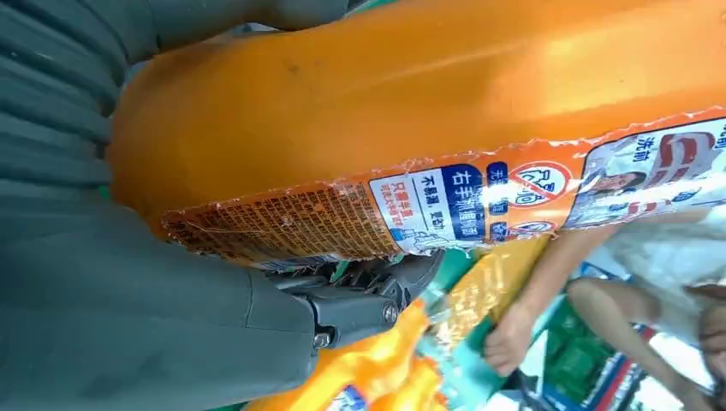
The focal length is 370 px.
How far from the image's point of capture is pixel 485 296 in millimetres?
547

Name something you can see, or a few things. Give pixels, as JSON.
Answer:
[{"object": "bottle", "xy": [429, 128]}]
